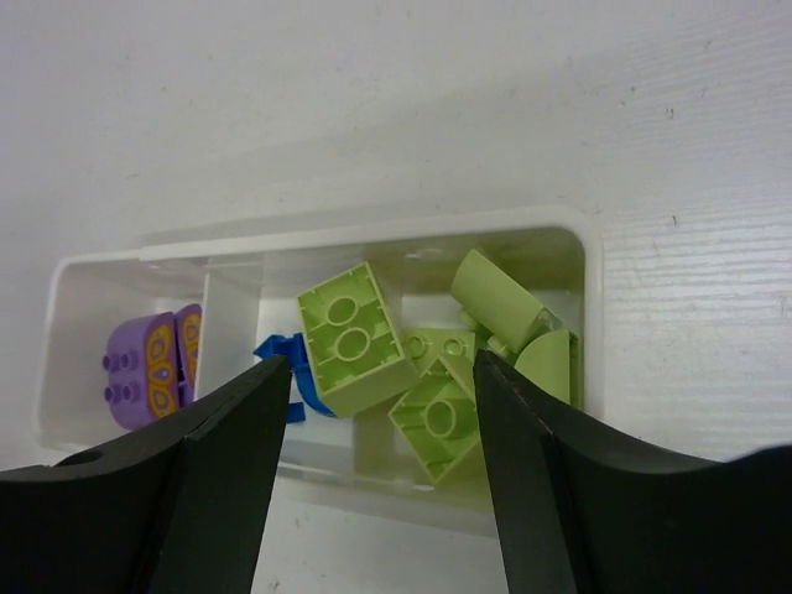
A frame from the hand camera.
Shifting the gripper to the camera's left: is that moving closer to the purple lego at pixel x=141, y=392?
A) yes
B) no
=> A
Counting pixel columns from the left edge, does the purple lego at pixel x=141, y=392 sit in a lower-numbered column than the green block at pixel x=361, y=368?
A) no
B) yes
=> B
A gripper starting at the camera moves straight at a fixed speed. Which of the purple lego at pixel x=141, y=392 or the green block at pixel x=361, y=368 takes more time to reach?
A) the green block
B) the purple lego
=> B
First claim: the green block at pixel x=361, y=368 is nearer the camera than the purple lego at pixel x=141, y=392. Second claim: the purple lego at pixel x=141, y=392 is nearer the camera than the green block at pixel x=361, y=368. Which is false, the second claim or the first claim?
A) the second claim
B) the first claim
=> A
